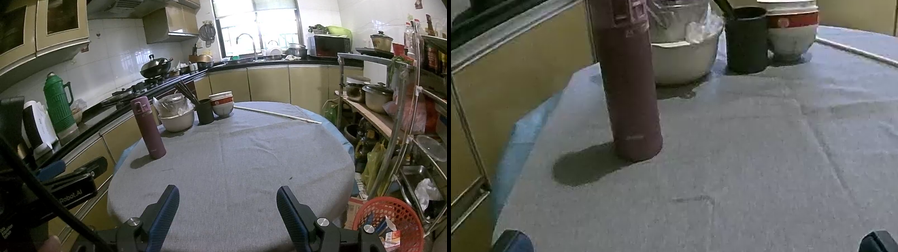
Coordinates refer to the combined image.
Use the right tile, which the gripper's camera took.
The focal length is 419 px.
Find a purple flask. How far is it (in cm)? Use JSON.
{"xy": [629, 70], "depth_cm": 47.1}
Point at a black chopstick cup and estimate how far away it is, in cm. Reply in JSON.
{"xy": [748, 39], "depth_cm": 71.0}
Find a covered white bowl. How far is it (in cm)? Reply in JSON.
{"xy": [683, 46], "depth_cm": 64.7}
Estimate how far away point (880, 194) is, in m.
0.436
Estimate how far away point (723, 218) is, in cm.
42.7
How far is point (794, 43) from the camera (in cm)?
73.4
